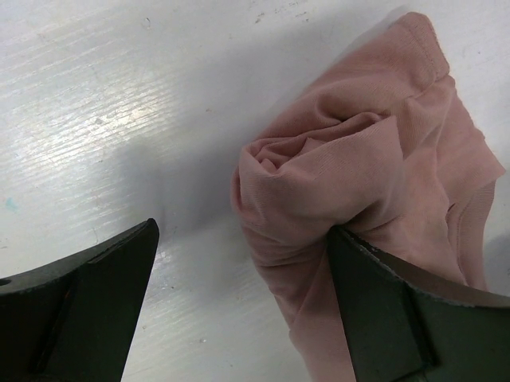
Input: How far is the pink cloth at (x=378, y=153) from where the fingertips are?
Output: ~2.7 inches
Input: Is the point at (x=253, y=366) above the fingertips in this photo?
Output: no
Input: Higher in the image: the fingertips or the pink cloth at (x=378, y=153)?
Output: the pink cloth at (x=378, y=153)
